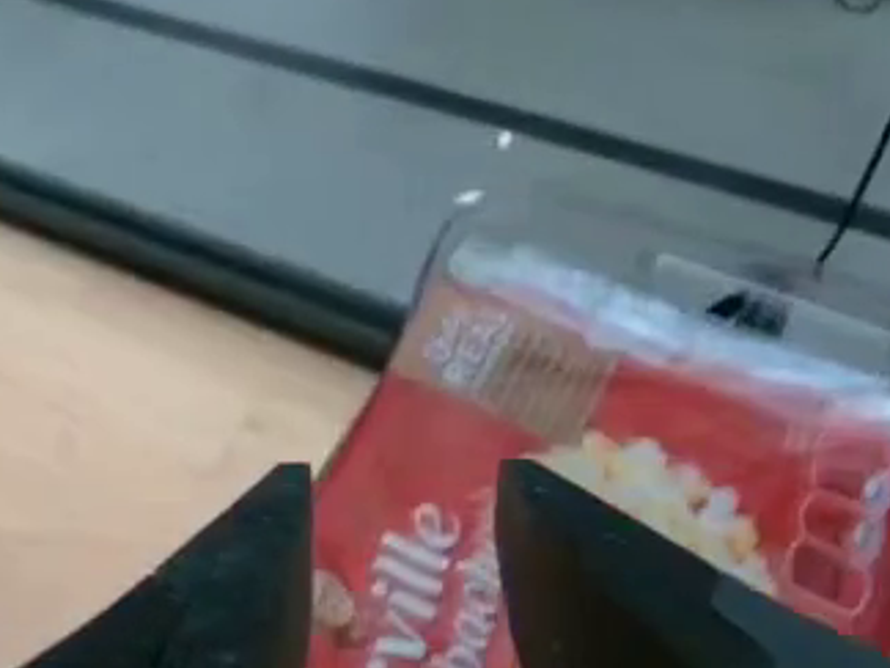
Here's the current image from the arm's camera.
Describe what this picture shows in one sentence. Two dark gripper fingers are at a red bag with popcorn pictured on it, which lies across a pale wooden surface and a grey surface with dark edging.
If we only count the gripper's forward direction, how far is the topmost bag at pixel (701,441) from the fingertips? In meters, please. 0.061 m
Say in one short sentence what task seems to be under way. The gripper seems to be picking up or placing a red bag of popcorn.
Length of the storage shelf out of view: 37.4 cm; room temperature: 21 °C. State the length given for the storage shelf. 37.4 cm
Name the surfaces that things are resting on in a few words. Pale wood and a grey, dark-edged surface
